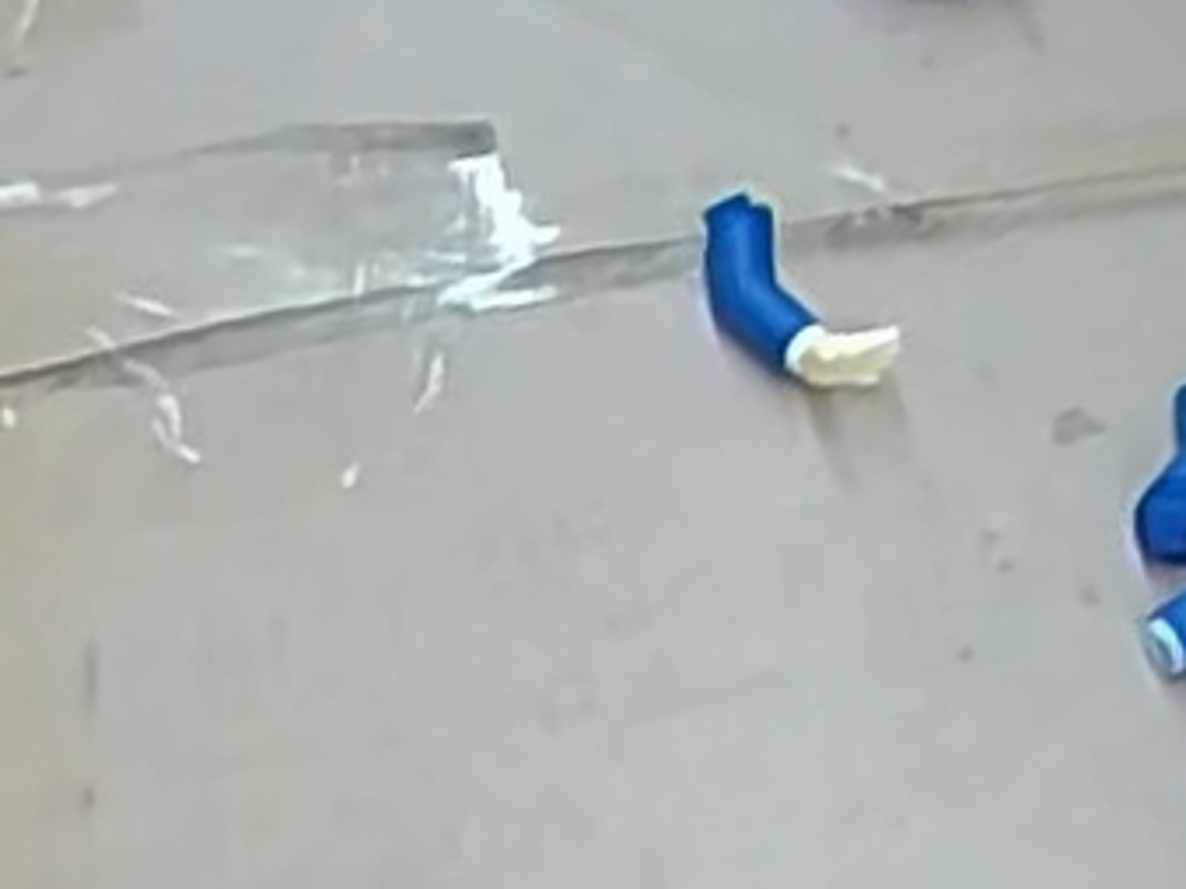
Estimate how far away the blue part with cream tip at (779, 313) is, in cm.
28.9
